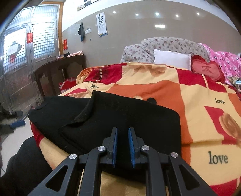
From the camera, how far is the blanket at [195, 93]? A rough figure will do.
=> About 9 inches.
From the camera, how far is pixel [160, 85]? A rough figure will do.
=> About 11 inches.
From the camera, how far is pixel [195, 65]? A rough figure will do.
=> About 25 inches.
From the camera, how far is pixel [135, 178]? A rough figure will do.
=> About 3 inches.
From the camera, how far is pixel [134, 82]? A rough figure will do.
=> About 14 inches.
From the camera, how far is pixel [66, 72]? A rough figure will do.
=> About 78 inches.
